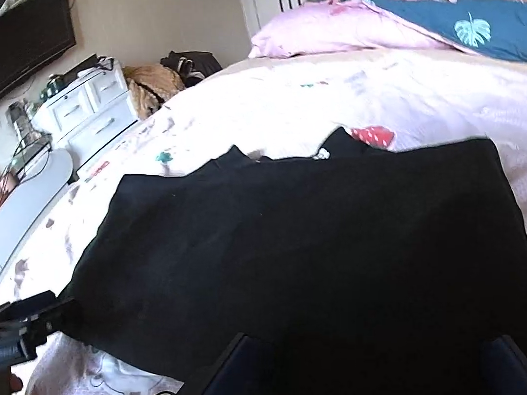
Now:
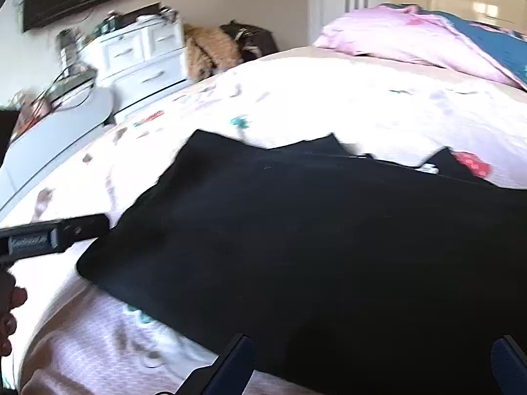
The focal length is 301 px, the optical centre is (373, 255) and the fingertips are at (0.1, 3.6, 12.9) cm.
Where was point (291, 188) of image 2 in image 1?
[194, 209]
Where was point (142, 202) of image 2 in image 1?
[86, 256]
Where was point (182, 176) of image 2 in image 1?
[115, 223]
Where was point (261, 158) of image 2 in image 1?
[172, 188]
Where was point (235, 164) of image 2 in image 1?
[155, 198]
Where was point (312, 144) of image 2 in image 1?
[219, 161]
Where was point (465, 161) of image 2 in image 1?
[365, 136]
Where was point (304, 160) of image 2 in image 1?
[205, 179]
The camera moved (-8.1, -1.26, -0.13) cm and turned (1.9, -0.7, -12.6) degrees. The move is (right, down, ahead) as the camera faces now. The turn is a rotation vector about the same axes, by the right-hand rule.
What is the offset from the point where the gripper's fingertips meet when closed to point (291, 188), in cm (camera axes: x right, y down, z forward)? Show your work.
Same point in image 1: (194, 209)
Lens distortion: too large to triangulate
Depth ≈ 24.8 cm
Right of the camera ≈ -7.1 cm
Down from the camera ≈ -5.8 cm
From the fingertips = (right, down, depth) - fingertips = (-7.1, -5.8, 24.8) - (0.1, 3.6, 12.9) = (-7.2, -9.4, 11.9) cm
Would the fingertips close on that exact spot? no
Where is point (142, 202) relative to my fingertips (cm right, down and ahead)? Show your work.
Same point in image 1: (86, 256)
Lens distortion: too large to triangulate
Depth ≈ 22.6 cm
Right of the camera ≈ -22.6 cm
Down from the camera ≈ -5.2 cm
From the fingertips = (right, down, depth) - fingertips = (-22.6, -5.2, 22.6) - (0.1, 3.6, 12.9) = (-22.7, -8.8, 9.7) cm
Would the fingertips close on that exact spot? no
